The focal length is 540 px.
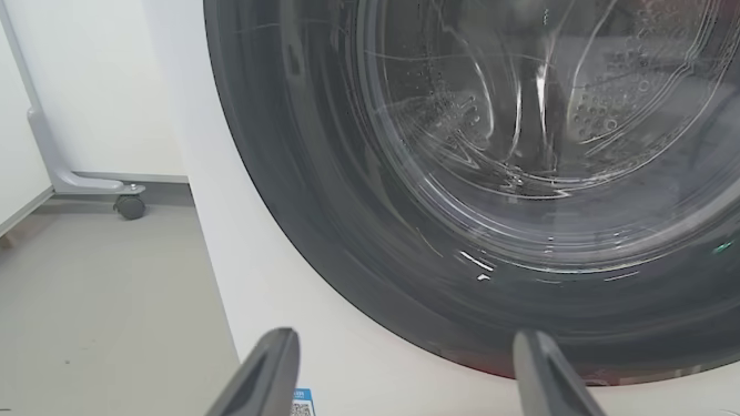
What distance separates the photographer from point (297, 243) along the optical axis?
1.410 feet

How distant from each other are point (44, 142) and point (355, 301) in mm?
1097

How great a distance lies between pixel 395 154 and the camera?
41.8 cm

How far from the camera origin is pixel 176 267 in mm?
1049

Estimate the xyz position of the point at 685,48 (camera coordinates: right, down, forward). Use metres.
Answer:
(0.215, -0.109, 0.367)

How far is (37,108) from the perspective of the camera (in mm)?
1234

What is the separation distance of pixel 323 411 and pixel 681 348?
358 millimetres

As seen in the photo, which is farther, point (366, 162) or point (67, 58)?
point (67, 58)

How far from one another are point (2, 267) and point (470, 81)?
1.034 meters

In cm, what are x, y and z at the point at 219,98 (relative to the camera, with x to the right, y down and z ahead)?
(-10.3, -7.5, 40.2)

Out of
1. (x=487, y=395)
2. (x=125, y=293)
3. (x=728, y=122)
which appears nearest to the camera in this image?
(x=728, y=122)

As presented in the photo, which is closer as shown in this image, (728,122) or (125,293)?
(728,122)

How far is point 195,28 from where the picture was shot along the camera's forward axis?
1.363 ft

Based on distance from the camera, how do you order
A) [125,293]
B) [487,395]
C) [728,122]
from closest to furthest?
[728,122] → [487,395] → [125,293]

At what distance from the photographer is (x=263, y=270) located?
1.612 ft

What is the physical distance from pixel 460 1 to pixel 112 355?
0.728 metres

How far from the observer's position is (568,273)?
15.79 inches

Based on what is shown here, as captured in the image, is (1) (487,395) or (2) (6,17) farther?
(2) (6,17)

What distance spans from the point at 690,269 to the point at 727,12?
17.3 centimetres

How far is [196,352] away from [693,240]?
701 millimetres

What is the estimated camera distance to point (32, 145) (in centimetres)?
123.1

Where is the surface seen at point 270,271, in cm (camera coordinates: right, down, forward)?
(-8.7, 5.7, 49.1)

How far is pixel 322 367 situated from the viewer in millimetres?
532
